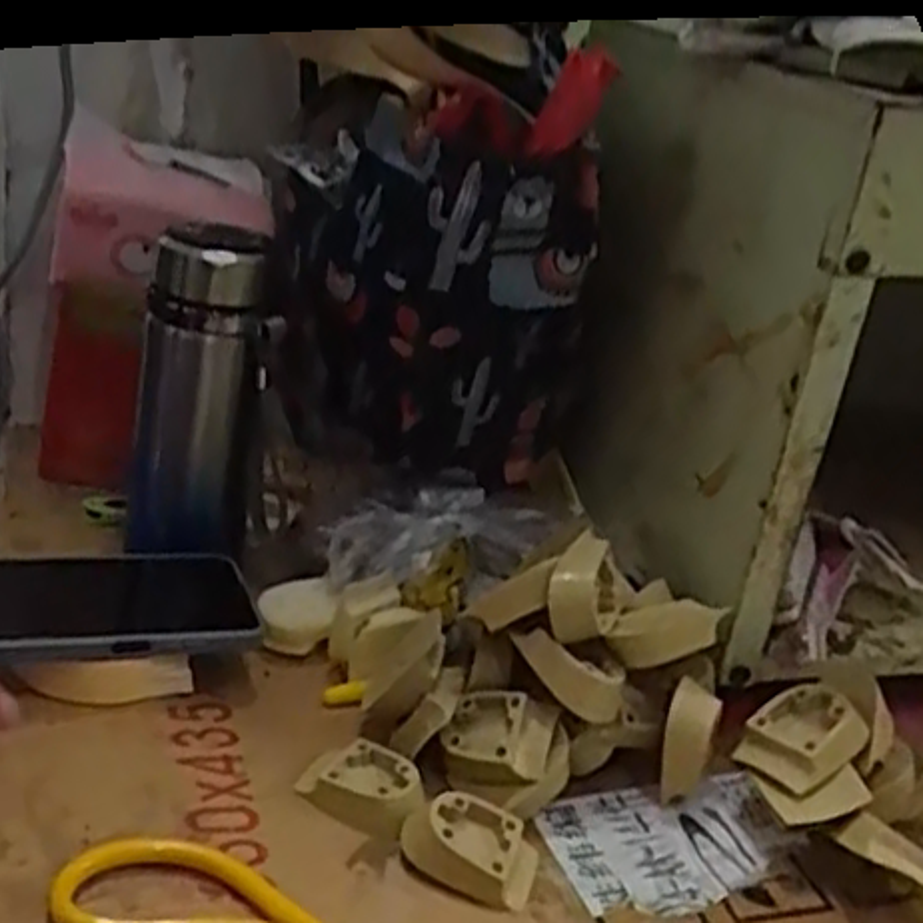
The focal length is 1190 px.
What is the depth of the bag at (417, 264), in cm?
64.4
